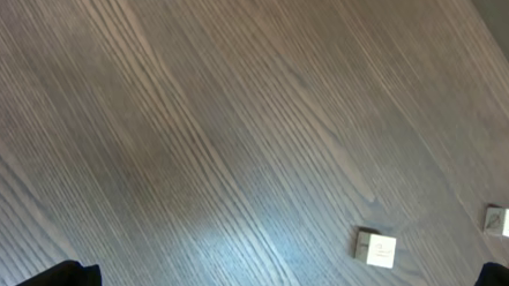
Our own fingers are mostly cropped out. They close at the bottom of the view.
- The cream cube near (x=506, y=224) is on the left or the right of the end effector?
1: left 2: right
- 2
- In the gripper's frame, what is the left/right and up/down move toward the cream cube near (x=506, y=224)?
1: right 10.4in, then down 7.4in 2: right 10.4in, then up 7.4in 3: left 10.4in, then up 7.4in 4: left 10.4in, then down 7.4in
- 1
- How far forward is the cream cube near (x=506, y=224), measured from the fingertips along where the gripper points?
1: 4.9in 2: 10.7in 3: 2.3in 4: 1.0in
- 2
